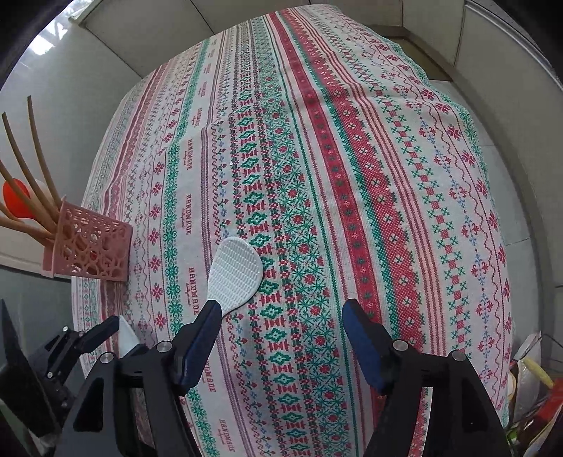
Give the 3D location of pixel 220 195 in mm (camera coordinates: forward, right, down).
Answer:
(184, -56, -46)

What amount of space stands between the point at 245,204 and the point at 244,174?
3.1cm

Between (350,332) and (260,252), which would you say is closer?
(350,332)

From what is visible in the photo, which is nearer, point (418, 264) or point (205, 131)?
point (418, 264)

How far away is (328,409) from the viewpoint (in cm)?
12.8

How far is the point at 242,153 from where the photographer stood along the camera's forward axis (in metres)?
0.187

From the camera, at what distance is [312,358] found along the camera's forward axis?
141 millimetres

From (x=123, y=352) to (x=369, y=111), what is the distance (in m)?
0.339

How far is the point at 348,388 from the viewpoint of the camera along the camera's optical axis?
5.05 inches

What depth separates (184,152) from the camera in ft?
0.689

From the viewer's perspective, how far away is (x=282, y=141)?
0.177 meters

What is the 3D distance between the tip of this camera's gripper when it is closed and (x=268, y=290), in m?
0.032

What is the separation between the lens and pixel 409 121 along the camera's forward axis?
0.146 m

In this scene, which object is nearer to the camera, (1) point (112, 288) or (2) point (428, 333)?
(2) point (428, 333)

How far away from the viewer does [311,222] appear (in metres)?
0.158

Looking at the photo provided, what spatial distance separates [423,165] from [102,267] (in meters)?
0.319

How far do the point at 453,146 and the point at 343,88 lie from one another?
117 mm

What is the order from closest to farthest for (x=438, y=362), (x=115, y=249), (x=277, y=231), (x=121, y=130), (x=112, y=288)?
1. (x=438, y=362)
2. (x=277, y=231)
3. (x=115, y=249)
4. (x=112, y=288)
5. (x=121, y=130)

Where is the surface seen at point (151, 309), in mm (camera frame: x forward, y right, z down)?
(186, -134, 63)

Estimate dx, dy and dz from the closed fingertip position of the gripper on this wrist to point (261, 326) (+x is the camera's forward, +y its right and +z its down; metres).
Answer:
(0.025, -0.017, 0.022)

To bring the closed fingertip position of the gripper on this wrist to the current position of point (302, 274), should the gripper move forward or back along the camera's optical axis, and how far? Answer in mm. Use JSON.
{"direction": "forward", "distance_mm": 23}

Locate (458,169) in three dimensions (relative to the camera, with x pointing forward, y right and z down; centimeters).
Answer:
(12.8, 14.6, -6.5)

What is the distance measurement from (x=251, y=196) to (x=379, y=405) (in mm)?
197

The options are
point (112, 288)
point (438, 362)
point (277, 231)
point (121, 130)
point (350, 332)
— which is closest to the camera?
point (438, 362)

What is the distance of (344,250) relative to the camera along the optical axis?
0.486 ft

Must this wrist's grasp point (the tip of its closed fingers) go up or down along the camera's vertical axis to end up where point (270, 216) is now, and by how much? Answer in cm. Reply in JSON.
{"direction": "up", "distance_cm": 6.1}
